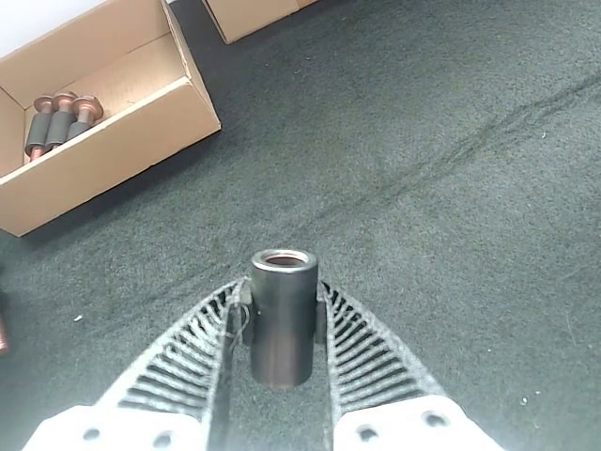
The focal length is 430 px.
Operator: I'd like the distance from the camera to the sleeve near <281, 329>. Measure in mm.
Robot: Roughly 120 mm from the viewpoint.
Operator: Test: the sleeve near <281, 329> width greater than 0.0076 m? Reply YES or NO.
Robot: YES
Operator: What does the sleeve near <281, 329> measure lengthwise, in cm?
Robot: 4.0 cm.
